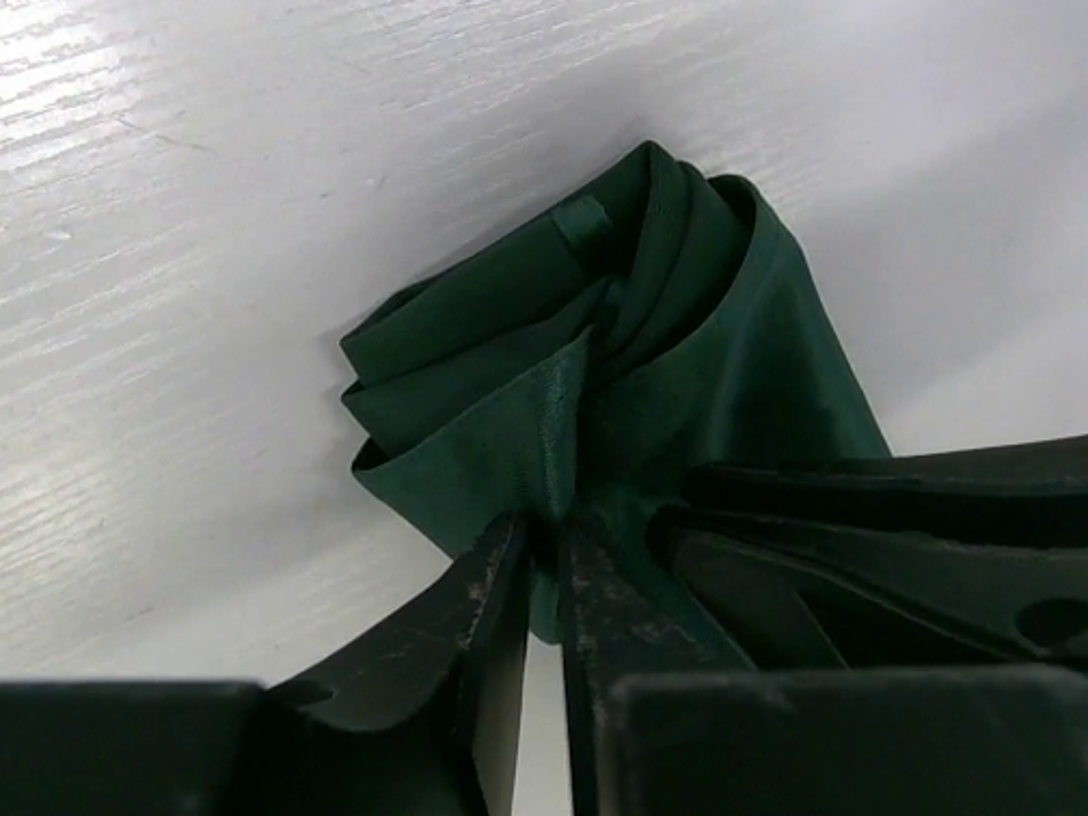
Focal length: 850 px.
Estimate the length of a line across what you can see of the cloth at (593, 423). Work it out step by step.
Physical size ~ 8.9 cm
Endpoints: (421, 529), (814, 290)
Size in the image = sqrt((814 - 421)**2 + (529 - 290)**2) = 460 px
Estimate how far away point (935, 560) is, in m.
0.112
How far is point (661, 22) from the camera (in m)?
0.153
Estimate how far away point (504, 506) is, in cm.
15.0
